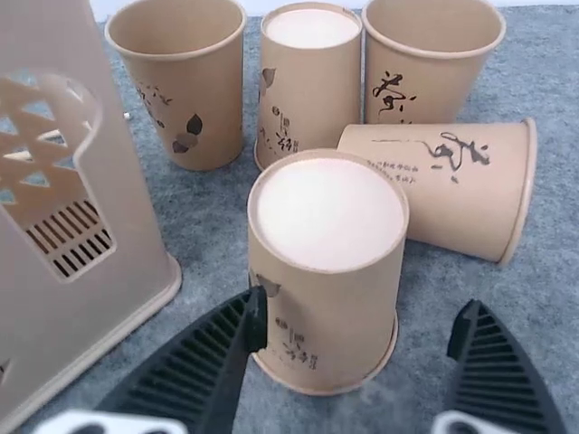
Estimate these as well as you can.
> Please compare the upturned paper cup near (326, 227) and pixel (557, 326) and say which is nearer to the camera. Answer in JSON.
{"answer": "upturned paper cup near (326, 227)"}
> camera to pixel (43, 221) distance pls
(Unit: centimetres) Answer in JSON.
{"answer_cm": 24.1}
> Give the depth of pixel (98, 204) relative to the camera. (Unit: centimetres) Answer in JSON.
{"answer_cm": 14.5}
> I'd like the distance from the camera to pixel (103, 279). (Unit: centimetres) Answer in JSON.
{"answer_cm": 16.7}
